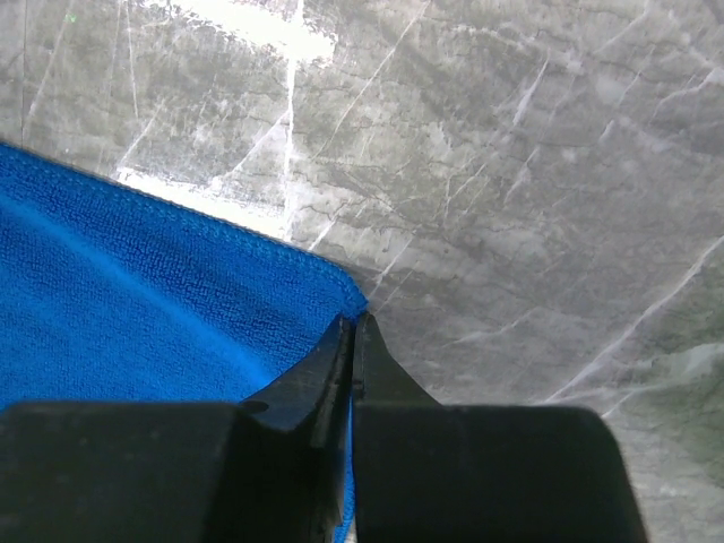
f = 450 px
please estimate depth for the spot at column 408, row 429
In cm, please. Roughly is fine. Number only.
3
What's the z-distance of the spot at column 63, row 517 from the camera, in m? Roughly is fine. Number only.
0.03
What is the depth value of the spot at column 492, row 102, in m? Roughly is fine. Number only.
0.12
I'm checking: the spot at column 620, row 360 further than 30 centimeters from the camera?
no
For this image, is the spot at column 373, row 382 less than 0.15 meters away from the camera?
yes
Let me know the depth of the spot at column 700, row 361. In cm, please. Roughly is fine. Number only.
15
